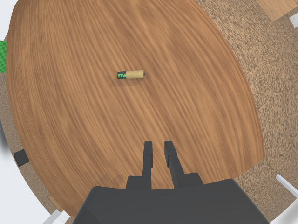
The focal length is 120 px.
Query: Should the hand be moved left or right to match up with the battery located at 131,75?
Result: left
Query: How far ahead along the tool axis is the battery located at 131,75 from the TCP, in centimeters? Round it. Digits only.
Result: 7
